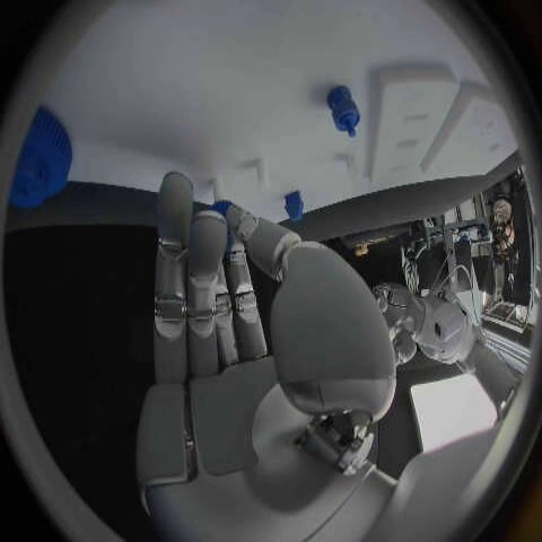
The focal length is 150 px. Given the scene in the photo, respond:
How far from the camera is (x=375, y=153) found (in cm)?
8.4

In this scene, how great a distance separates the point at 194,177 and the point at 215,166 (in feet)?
0.064

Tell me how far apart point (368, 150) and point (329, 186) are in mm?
63

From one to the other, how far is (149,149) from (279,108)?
0.251ft

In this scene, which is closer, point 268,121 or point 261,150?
point 268,121

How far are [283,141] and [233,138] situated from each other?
0.109ft

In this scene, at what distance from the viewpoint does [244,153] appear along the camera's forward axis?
9.1 centimetres

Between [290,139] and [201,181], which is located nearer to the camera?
[290,139]

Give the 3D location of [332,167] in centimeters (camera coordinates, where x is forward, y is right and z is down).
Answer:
(11.8, 6.0, -7.5)

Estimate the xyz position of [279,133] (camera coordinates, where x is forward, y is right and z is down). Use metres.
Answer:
(0.079, 0.008, -0.068)

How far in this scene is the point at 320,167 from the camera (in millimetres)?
118

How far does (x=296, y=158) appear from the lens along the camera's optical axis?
0.104 m

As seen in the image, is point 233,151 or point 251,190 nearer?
point 233,151

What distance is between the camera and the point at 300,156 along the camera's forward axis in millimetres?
102

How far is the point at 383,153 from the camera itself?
3.27 inches

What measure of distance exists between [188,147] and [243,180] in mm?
57

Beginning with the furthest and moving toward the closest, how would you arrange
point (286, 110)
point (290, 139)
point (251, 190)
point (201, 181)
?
point (251, 190)
point (201, 181)
point (290, 139)
point (286, 110)

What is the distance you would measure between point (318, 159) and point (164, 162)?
116mm

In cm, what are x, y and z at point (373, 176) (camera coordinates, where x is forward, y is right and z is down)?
(11.9, 10.7, -7.6)

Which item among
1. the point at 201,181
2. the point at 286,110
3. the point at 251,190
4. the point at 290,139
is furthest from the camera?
the point at 251,190

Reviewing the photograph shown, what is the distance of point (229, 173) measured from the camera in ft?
0.359

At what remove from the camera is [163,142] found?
0.206 ft

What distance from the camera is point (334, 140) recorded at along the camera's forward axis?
8.5cm
